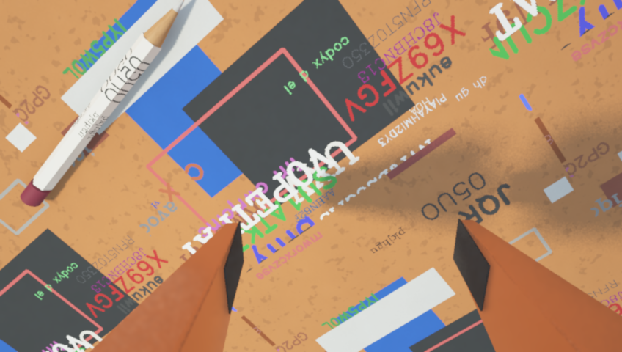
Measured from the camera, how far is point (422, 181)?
0.613 feet

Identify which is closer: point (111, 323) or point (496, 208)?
point (496, 208)

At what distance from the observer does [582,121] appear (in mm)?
175

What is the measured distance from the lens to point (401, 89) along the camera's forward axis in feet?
0.561

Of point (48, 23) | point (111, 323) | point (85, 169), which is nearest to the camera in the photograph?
point (48, 23)

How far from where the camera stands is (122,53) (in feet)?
0.547

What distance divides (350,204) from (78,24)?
130 millimetres

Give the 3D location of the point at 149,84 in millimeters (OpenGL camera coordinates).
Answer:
(-65, 36, -172)

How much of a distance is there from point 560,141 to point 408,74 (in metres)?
0.071

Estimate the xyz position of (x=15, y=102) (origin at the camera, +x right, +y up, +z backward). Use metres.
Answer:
(-0.120, 0.030, -0.175)

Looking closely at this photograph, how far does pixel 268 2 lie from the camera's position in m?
0.159

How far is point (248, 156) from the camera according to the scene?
18.3 cm

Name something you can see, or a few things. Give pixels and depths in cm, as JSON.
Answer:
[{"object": "pencil", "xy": [100, 108], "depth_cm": 16.7}]

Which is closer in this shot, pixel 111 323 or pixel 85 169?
pixel 85 169

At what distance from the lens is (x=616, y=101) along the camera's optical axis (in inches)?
6.77

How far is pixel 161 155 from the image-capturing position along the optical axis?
0.602 ft

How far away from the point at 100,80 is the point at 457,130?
0.145 m

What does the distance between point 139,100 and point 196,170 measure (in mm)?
36
